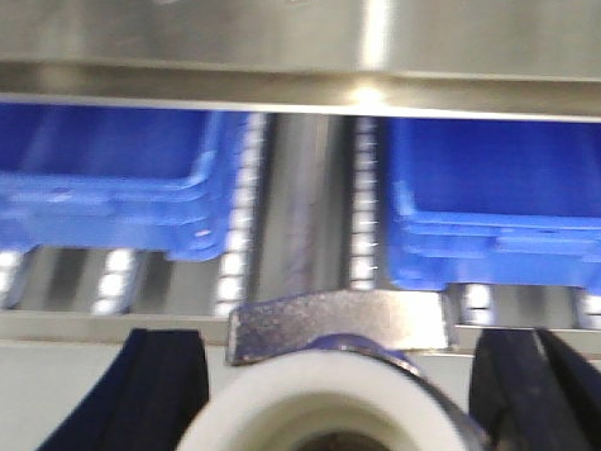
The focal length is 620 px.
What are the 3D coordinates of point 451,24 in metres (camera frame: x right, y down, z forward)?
(0.075, -0.100, 0.304)

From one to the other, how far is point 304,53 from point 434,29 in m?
0.07

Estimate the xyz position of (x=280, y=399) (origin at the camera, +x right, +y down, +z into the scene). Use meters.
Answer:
(-0.003, 0.026, 0.095)

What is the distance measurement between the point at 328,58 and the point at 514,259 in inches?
20.64

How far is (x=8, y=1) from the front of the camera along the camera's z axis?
31.2 cm

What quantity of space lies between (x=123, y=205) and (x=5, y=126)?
23.4cm

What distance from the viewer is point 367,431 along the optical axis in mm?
97

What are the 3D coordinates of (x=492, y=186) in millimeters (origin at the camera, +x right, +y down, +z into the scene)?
(269, -54, 859)

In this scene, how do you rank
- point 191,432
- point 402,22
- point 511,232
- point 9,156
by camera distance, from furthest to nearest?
point 9,156 → point 511,232 → point 402,22 → point 191,432

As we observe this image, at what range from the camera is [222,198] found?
0.81m

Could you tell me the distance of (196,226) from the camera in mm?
805

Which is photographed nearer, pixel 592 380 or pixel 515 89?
pixel 592 380

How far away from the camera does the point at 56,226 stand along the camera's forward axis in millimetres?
836

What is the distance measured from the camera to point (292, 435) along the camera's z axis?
3.83 inches

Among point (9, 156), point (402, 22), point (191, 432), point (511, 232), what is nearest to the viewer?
point (191, 432)

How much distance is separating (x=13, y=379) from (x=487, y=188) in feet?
2.45

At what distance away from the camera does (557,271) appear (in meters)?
0.77

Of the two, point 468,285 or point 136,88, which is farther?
point 468,285

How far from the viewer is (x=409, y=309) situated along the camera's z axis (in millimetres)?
159

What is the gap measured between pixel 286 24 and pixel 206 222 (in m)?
0.52

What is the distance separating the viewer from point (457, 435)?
0.09 m
